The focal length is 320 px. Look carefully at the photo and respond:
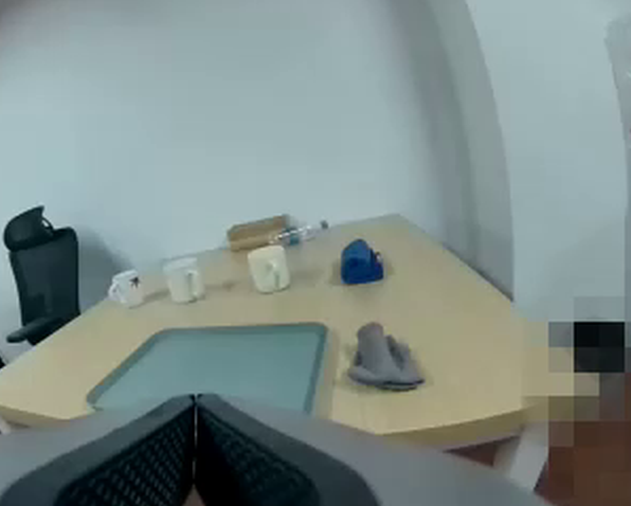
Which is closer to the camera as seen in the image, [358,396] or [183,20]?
[358,396]

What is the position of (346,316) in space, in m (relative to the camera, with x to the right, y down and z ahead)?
(0.055, 0.110, 0.572)

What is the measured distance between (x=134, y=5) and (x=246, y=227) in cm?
110.7

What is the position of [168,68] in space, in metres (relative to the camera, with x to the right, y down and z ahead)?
(-0.561, -0.776, 1.091)

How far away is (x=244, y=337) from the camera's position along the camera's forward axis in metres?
0.541

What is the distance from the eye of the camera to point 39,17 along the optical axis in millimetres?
932

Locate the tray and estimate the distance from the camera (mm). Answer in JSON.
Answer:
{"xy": [217, 363], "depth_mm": 471}

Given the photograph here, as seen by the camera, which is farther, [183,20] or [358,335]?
[183,20]

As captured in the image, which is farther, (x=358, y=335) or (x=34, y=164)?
(x=34, y=164)

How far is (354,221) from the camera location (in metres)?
1.300

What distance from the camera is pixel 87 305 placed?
4.511 feet

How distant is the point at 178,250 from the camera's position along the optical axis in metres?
1.309

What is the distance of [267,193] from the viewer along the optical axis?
125.8 centimetres

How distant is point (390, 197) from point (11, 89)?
1949 mm

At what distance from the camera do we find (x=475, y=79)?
3.320ft

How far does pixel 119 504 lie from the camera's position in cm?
5.5

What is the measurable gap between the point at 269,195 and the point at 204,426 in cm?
121.2

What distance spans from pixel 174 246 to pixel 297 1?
114.9 centimetres
